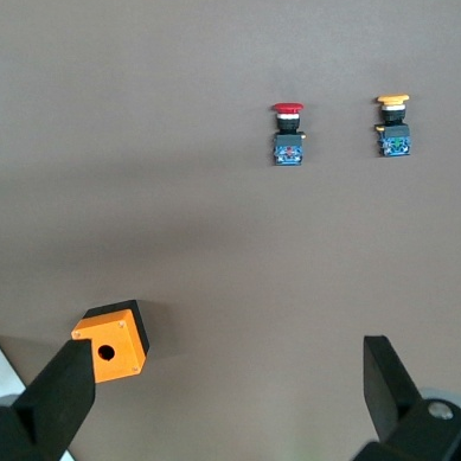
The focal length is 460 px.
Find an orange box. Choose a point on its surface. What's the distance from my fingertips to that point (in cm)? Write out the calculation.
Where the fingertips would meet: pixel (228, 345), depth ≈ 16.4 cm
Orange box: pixel (115, 330), depth ≈ 57.9 cm
Forward = object depth − fingertip depth = 57.9 − 16.4 = 41.5 cm
Right of the fingertips ≈ -17.1 cm
Down from the fingertips ≈ 13.2 cm
Distance = √(forward² + right² + down²) = √(41.5² + (-17.1)² + 13.2²) = 46.8 cm
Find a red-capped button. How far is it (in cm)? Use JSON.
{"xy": [283, 108], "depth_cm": 57.3}
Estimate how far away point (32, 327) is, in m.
0.64
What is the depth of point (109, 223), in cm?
61.8
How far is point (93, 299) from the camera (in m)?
0.64
